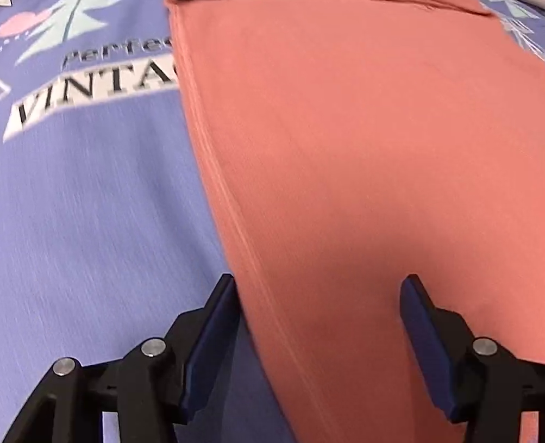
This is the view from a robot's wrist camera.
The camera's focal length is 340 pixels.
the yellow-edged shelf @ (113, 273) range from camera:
Yellow-edged shelf not found
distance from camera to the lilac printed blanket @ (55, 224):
0.12 m
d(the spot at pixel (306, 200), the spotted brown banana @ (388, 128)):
Can't see any spotted brown banana
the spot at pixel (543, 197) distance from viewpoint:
0.15 m
